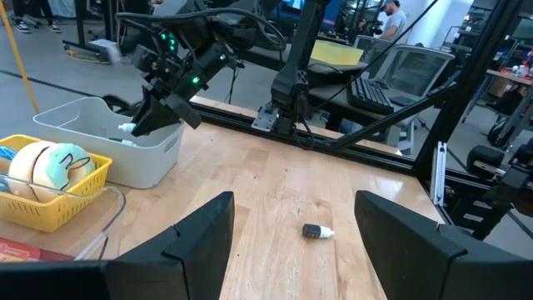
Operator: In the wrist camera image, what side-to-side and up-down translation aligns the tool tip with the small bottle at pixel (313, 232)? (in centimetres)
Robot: To face the small bottle at pixel (313, 232) head-on, the hand should translate 5.7 cm right and 19.9 cm down.
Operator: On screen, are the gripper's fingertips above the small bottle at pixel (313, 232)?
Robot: Yes.
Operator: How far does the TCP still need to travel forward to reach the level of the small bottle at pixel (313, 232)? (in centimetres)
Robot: Along the tool axis, the small bottle at pixel (313, 232) sits beyond the tool tip by 24.9 cm.
